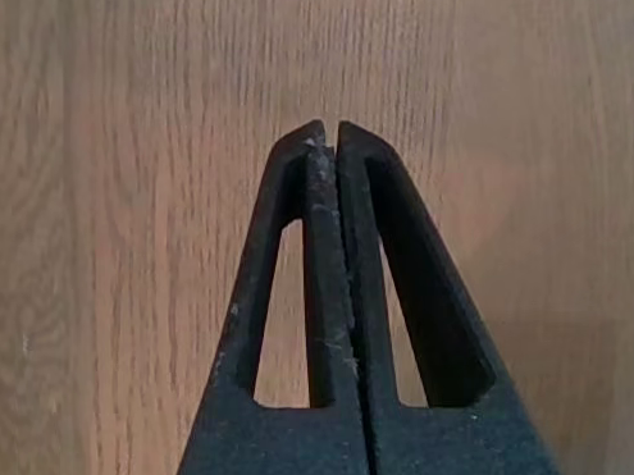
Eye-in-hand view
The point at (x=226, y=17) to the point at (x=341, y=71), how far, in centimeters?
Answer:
Around 8.4 centimeters.
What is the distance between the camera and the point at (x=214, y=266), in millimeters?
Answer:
Maybe 572 millimeters.
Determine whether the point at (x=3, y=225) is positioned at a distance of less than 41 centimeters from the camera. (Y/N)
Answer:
N.
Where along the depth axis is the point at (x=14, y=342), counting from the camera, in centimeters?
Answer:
Its depth is about 57.3 centimeters.
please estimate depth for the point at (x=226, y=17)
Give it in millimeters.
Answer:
I'd estimate 539 millimeters.
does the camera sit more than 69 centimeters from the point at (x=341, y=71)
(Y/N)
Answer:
N.
